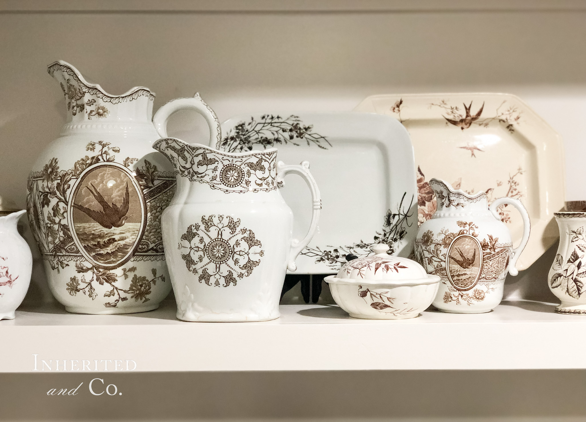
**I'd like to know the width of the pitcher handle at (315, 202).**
5 cm

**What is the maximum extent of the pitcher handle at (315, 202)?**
13 cm

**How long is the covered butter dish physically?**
13 cm

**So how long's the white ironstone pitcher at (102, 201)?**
27 cm

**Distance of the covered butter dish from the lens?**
86 cm

